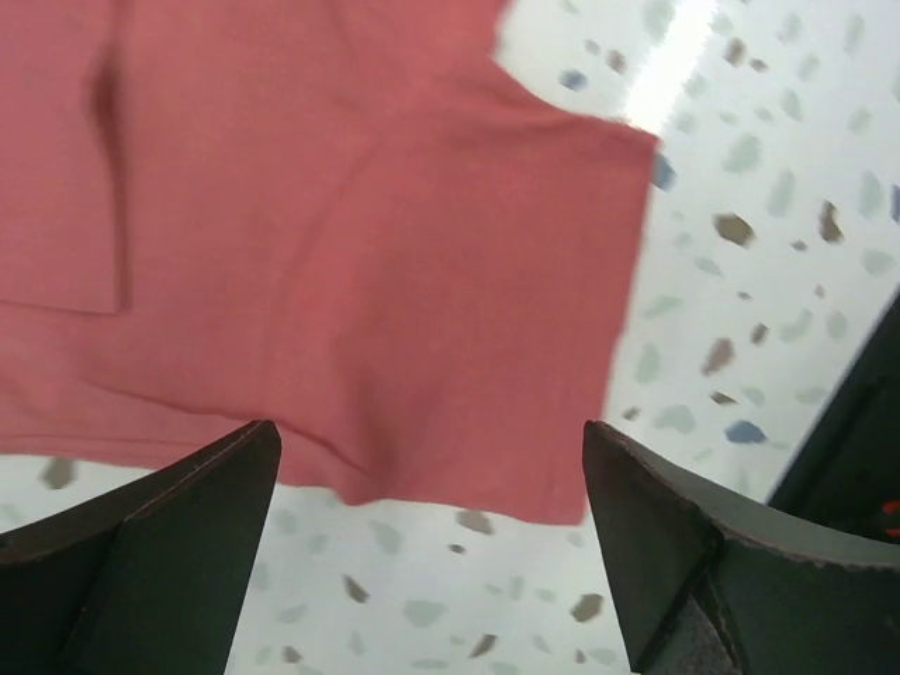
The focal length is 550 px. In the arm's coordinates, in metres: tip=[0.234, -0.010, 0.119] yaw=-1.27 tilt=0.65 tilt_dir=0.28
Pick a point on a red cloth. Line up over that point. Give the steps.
Red cloth: pixel (317, 225)
Going straight down, the gripper lands at: (434, 347)
Offset right in the picture ≈ -0.054 m
Offset up in the picture ≈ 0.056 m
Picture right, in the arm's axes = (cos(yaw), sin(yaw)) = (cos(-1.27), sin(-1.27)) = (0.296, -0.955)
Picture up, in the arm's axes = (-sin(yaw), cos(yaw)) = (0.955, 0.296)
Move = offset right × picture right + offset up × picture up = -0.054 × (0.296, -0.955) + 0.056 × (0.955, 0.296) = (0.037, 0.068) m
Target = tip + move = (0.234, -0.010) + (0.037, 0.068) = (0.271, 0.058) m
Distance to move = √(0.037² + 0.068²) = 0.077 m
Lined up to begin with (within 0.02 m)? 0.077 ≥ 0.02, so no
